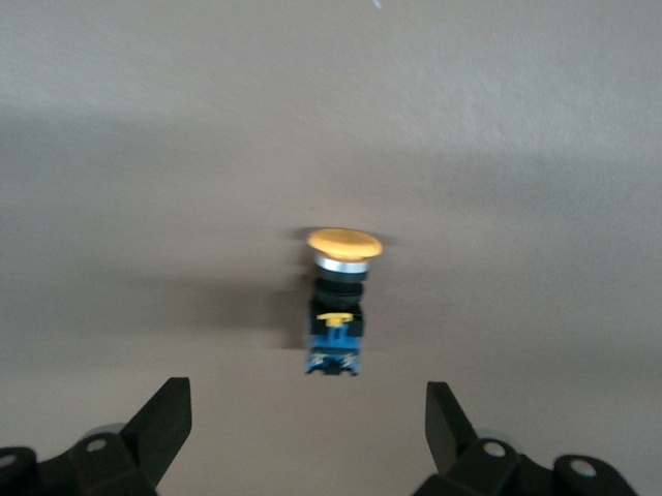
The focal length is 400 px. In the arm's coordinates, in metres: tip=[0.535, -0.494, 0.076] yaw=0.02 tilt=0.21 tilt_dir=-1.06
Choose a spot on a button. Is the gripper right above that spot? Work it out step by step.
Button: pixel (336, 303)
Going straight down, the gripper lands at: (303, 316)
Gap right in the picture ≈ 0.017 m
Gap up in the picture ≈ 0.022 m
Picture right, in the arm's axes = (cos(yaw), sin(yaw)) = (cos(0.02), sin(0.02)) = (1.000, 0.020)
Picture up, in the arm's axes = (-sin(yaw), cos(yaw)) = (-0.020, 1.000)
Move = gap right · picture right + gap up · picture up = 0.017 · (1.000, 0.020) + 0.022 · (-0.020, 1.000) = (0.017, 0.022) m
New position = tip + move = (0.535, -0.494) + (0.017, 0.022) = (0.552, -0.472) m
Distance to move = √(0.017² + 0.022²) = 0.028 m
Lined up (within 0.02 m)? 0.028 ≥ 0.02, so no
